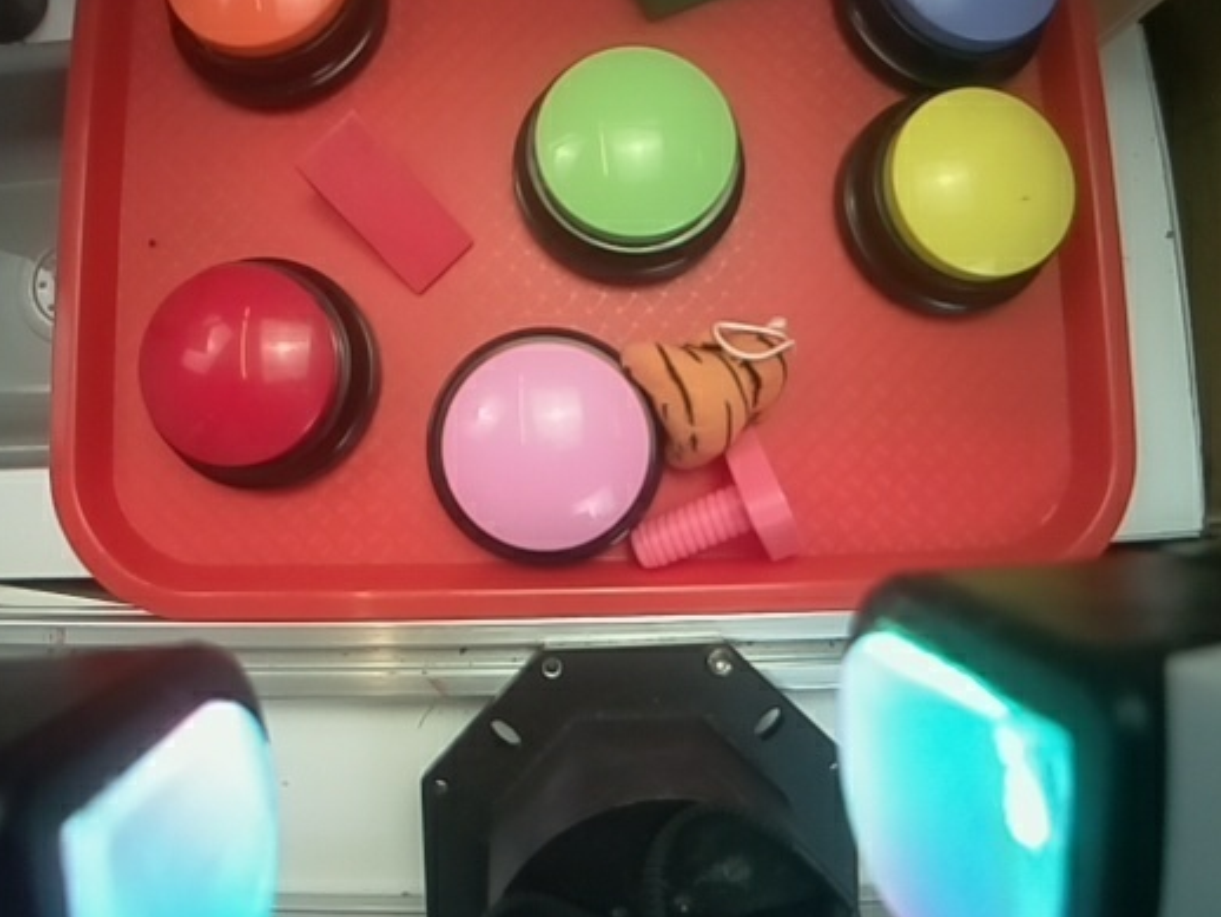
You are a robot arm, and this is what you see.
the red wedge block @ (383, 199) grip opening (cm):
3
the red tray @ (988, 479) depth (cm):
29
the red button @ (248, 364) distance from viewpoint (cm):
26
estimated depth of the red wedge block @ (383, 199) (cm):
29
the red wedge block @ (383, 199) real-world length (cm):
6
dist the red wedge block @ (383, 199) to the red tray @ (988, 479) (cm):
25
